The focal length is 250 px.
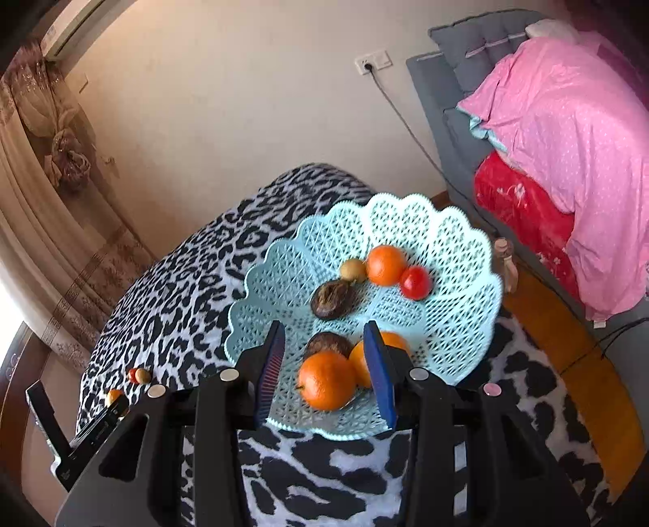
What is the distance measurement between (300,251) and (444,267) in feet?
0.480

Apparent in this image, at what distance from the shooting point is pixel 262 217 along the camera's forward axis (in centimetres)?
45.4

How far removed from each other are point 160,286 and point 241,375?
0.528 meters

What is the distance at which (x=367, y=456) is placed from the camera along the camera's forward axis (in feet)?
0.425

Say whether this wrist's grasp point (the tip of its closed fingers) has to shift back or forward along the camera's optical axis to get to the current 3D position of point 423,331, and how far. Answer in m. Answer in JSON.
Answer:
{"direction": "forward", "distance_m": 0.053}

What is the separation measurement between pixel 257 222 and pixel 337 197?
0.538 feet

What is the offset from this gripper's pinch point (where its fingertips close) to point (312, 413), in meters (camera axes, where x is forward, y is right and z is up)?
(0.013, -0.007, -0.059)

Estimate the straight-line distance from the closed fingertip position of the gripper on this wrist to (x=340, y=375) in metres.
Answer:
0.032

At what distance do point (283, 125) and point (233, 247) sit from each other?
0.855 meters

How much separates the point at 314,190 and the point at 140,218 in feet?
4.010

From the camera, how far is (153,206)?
109.9 centimetres

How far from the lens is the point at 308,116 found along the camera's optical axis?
1.009 metres

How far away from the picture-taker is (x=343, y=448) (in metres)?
0.141

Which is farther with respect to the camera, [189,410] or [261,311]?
[261,311]

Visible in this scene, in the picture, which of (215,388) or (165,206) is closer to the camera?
(215,388)

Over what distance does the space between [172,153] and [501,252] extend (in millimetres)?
1501

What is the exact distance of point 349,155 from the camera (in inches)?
44.72

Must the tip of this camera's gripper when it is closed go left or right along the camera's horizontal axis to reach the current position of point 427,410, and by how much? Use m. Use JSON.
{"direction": "right", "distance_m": 0.029}

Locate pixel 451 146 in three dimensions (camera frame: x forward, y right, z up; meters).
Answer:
(1.004, 0.639, 0.587)

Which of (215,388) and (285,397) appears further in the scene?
(285,397)

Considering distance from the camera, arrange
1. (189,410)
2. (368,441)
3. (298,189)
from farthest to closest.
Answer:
(298,189), (368,441), (189,410)

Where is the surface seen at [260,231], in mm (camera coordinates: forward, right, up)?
(417, -105, 60)

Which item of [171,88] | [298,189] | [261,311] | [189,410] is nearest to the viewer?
[189,410]

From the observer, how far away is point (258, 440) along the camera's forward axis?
0.558ft

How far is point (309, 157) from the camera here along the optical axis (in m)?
1.118

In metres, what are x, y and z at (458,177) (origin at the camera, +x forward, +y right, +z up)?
(1.093, 0.708, 0.459)

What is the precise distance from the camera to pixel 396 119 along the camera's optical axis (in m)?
1.052
